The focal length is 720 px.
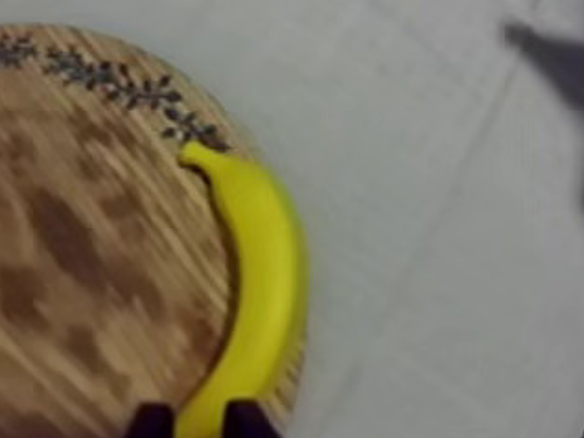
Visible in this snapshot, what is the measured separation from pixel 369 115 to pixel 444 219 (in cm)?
7.5

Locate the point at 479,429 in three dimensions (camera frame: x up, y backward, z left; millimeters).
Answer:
(-119, -388, -111)

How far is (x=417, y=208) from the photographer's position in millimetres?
406

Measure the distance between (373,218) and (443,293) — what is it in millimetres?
59

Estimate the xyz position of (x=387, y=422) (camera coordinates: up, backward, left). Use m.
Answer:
(-0.112, -0.384, -0.055)

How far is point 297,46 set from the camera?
417 mm

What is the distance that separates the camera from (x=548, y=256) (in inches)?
16.03

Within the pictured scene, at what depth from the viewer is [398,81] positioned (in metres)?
0.418

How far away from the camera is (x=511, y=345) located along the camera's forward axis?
0.397m

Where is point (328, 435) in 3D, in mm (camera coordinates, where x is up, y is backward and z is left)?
(-118, -380, -22)

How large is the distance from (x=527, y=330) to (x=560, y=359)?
0.029 meters

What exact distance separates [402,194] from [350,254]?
0.047 m

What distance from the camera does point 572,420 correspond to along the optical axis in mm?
393

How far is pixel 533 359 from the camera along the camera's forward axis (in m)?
0.397

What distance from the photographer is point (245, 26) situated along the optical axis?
1.368 ft

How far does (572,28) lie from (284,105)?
20.1cm

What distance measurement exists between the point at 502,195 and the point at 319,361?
0.474 ft

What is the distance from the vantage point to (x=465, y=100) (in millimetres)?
419
